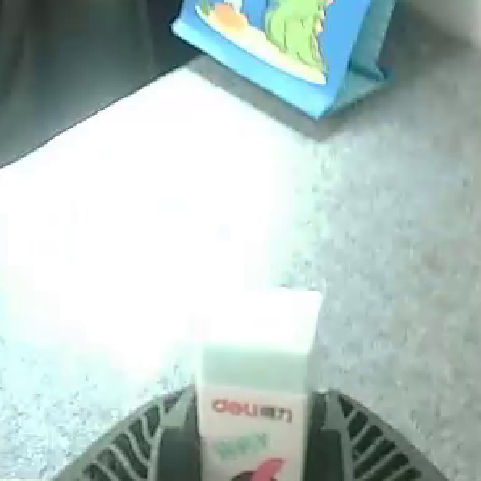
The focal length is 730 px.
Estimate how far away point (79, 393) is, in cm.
46.2
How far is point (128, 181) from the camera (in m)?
0.59
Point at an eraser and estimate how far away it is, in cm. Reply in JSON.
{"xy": [254, 372], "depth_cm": 11.8}
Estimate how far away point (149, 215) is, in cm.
56.3
